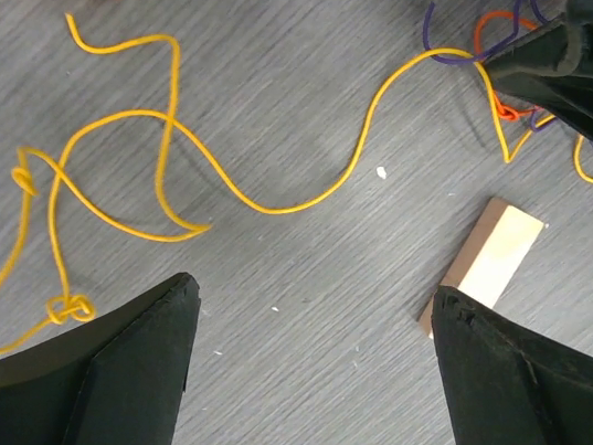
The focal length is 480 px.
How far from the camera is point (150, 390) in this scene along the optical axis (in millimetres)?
109

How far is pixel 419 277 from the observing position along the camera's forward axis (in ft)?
0.77

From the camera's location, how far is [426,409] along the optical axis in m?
0.26

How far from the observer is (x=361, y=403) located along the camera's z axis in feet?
0.83

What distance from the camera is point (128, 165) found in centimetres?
19.5

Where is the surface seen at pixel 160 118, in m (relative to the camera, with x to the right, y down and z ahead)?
(-0.053, -0.041, 0.191)

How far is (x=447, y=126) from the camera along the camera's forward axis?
0.21 meters

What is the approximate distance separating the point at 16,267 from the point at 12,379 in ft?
0.49

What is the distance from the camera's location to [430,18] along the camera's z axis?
0.639 feet

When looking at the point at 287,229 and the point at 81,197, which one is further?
the point at 287,229

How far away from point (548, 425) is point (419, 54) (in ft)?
0.54

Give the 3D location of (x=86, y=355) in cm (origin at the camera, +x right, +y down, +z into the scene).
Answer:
(-3.7, 2.3, 8.5)

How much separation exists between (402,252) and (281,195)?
0.07 metres

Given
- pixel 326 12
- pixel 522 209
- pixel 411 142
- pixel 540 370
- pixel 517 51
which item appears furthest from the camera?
pixel 522 209

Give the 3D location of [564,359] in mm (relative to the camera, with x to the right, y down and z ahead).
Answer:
(47, 24, 80)

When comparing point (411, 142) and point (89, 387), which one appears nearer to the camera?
point (89, 387)

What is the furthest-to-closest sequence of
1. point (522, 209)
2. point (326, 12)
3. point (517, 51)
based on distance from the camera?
point (522, 209), point (326, 12), point (517, 51)

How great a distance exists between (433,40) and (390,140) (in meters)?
0.04

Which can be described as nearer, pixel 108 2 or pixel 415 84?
pixel 108 2

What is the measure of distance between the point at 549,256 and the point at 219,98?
0.18m

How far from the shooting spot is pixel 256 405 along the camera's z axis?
0.24 meters

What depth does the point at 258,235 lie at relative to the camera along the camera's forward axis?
213 mm
